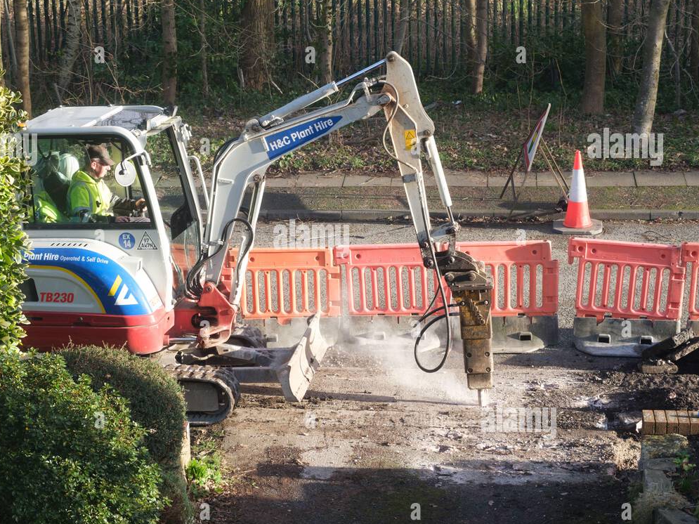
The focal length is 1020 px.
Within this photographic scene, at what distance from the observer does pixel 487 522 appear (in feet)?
22.4

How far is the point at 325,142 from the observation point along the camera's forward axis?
17829 millimetres

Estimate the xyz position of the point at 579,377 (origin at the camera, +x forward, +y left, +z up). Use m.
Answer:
(9.27, -2.08, -1.05)

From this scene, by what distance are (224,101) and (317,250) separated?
10.3 metres

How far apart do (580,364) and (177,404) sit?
4290 mm

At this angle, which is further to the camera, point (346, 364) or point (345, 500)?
point (346, 364)

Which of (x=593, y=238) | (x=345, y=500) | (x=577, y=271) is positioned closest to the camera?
(x=345, y=500)

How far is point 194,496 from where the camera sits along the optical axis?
7.17 metres

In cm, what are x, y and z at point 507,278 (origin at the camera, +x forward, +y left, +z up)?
(1006, -155, -16)

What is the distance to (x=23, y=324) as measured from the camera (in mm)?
7905

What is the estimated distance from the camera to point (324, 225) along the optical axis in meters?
14.7

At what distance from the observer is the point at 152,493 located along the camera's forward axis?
18.7ft

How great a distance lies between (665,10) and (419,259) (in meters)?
8.62

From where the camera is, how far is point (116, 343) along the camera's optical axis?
8.11 m

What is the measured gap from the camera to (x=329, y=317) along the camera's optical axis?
10104mm

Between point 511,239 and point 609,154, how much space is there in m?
4.18

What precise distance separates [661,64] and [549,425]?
14027 millimetres

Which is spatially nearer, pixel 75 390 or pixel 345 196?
pixel 75 390

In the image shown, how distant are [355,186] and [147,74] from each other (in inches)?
262

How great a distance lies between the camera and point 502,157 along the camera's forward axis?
1695cm

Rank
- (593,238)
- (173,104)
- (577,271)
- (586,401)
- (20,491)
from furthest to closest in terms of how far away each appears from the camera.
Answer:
(173,104), (593,238), (577,271), (586,401), (20,491)

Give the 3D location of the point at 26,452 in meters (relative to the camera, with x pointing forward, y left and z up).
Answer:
(5.46, 1.76, -1.04)
